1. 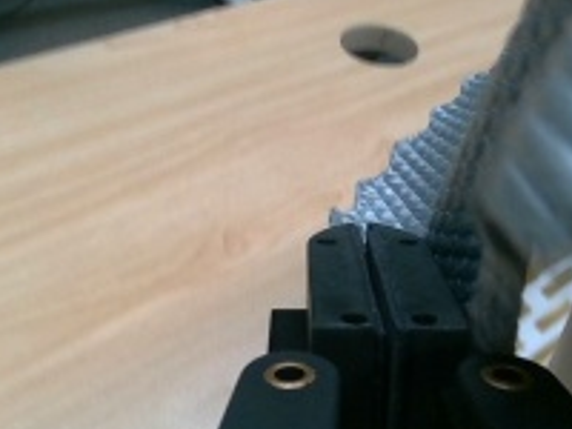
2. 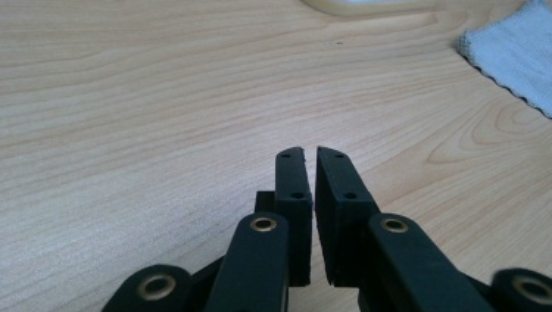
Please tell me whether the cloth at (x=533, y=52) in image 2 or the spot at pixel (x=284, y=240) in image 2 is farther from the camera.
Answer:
Of the cloth at (x=533, y=52) in image 2 and the spot at pixel (x=284, y=240) in image 2, the one farther from the camera is the cloth at (x=533, y=52) in image 2.
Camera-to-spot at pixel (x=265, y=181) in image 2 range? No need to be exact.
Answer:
The camera is separated from the spot at pixel (x=265, y=181) in image 2 by 15 centimeters.
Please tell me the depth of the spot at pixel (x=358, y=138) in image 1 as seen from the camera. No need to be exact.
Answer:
The spot at pixel (x=358, y=138) in image 1 lies at roughly 32 centimeters from the camera.
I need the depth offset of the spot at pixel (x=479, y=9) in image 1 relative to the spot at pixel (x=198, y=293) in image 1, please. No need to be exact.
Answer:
How much farther the spot at pixel (x=479, y=9) in image 1 is than the spot at pixel (x=198, y=293) in image 1 from the camera: 19 centimeters.
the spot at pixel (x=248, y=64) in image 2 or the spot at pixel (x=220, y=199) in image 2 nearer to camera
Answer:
Comparing the spot at pixel (x=248, y=64) in image 2 and the spot at pixel (x=220, y=199) in image 2, the smaller distance from the camera belongs to the spot at pixel (x=220, y=199) in image 2.
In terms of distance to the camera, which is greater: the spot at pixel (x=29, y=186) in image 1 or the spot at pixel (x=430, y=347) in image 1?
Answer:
Between the spot at pixel (x=29, y=186) in image 1 and the spot at pixel (x=430, y=347) in image 1, the object deeper in the scene is the spot at pixel (x=29, y=186) in image 1.
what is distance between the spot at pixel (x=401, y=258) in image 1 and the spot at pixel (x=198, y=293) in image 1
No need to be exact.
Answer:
Taking depth into account, the spot at pixel (x=401, y=258) in image 1 and the spot at pixel (x=198, y=293) in image 1 are 16 centimeters apart.
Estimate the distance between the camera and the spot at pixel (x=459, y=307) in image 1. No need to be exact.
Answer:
The spot at pixel (x=459, y=307) in image 1 appears at a camera distance of 8 centimeters.
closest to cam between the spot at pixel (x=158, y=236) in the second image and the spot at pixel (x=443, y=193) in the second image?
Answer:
Of the spot at pixel (x=158, y=236) in the second image and the spot at pixel (x=443, y=193) in the second image, the shallower in depth is the spot at pixel (x=158, y=236) in the second image.
